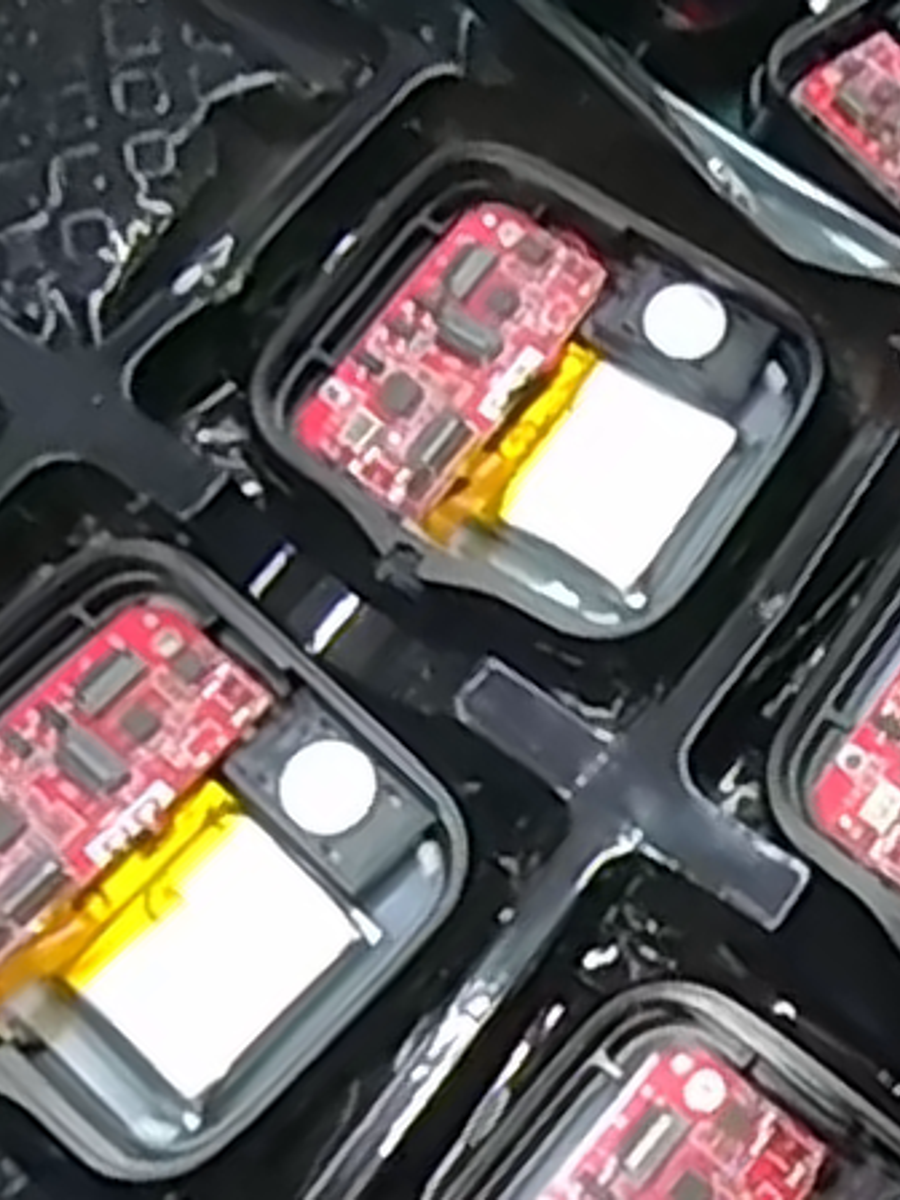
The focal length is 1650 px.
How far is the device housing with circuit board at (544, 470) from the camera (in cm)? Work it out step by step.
Opposite edges: (313, 275), (736, 528)
Physical size ≈ 4.3 cm
Size in pixels = √((736 - 313)² + (528 - 275)²) = 493 px
Depth = focal length · physical size / size in pixels = 1650 · 4.3 / 493 = 14.4 cm
